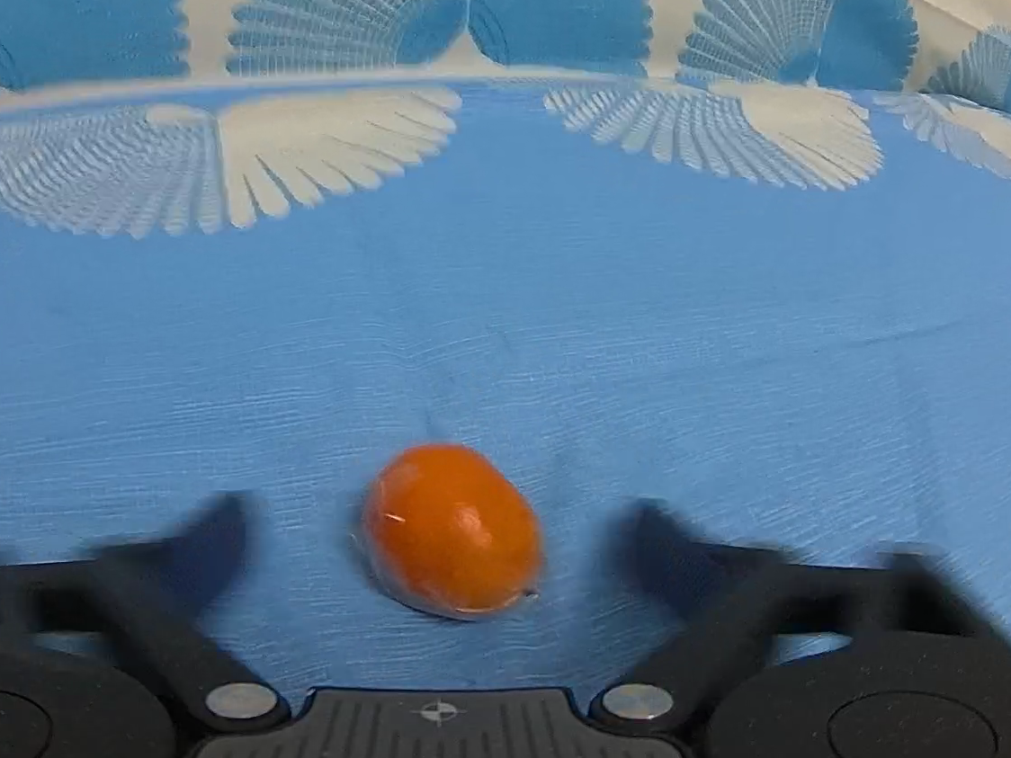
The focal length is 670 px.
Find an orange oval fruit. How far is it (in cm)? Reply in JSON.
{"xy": [451, 529], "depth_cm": 12.8}
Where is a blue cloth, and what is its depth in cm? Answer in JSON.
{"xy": [85, 376], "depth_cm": 18.1}
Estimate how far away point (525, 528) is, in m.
0.131
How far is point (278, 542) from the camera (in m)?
0.145
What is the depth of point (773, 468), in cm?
16.4
